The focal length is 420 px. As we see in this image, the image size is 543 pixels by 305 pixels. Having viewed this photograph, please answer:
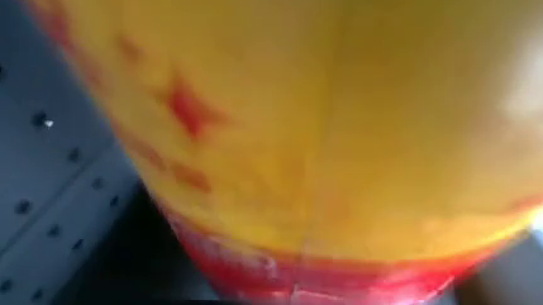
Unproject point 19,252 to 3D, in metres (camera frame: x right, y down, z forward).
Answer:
(-0.092, 0.037, 0.153)

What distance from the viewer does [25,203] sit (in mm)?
144

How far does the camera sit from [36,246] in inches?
6.26

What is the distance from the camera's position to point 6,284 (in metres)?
0.157

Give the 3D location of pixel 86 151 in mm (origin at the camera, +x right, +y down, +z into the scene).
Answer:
(-70, -1, 157)

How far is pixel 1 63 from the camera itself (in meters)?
0.111

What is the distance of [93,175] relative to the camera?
16.8cm

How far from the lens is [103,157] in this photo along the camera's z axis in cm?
16.8

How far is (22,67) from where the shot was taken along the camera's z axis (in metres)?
0.116

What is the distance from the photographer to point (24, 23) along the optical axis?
110mm

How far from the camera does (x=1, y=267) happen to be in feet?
0.489

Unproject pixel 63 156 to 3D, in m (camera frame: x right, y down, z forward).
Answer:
(-0.074, 0.001, 0.148)
